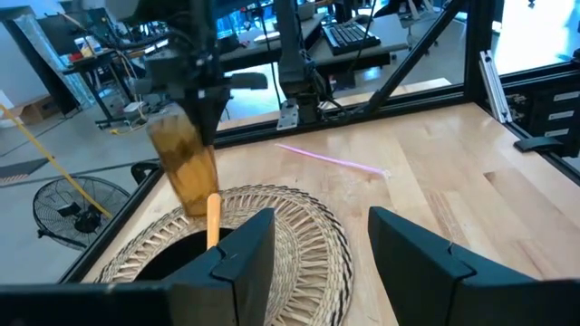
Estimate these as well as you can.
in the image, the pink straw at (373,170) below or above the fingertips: above
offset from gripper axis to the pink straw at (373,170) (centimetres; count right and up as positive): [13.1, -12.7]
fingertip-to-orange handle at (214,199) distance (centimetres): 30.5
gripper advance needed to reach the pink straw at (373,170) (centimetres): 38.6
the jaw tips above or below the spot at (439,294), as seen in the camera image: above
